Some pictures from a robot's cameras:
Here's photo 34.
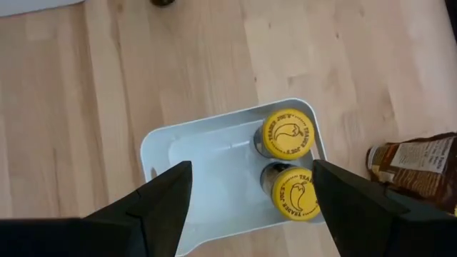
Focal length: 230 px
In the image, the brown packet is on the right.
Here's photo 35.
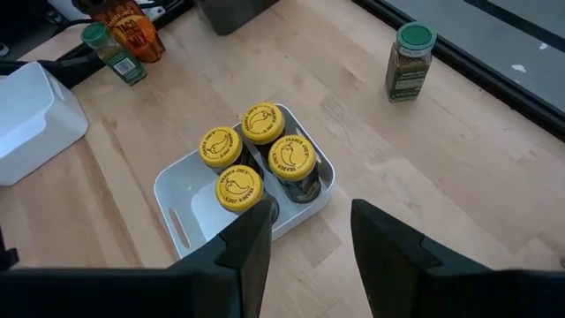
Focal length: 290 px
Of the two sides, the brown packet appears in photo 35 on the left.
